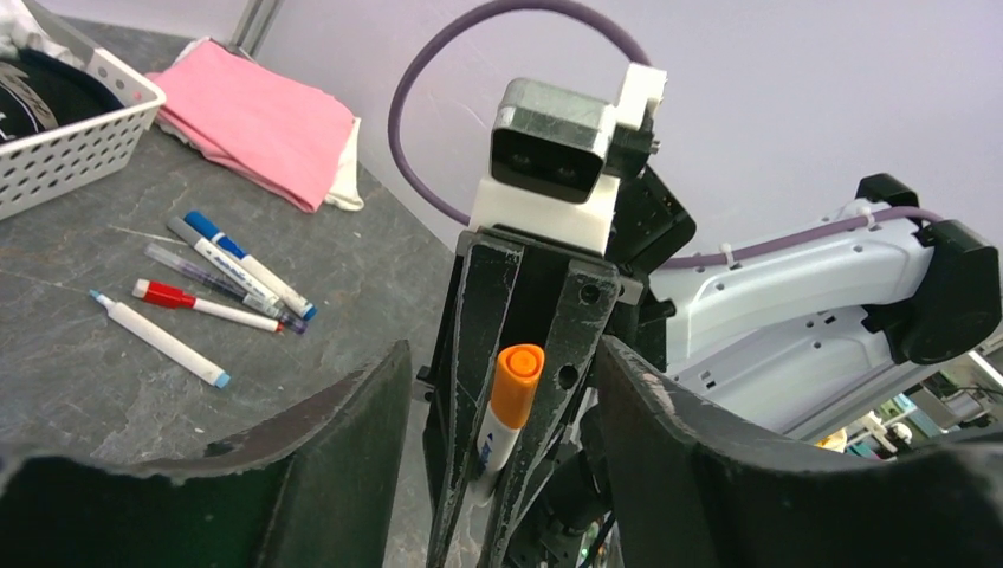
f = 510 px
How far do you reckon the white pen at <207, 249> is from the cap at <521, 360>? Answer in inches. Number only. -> 16.5
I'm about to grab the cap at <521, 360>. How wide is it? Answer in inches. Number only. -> 0.4
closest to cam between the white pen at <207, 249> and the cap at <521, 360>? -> cap
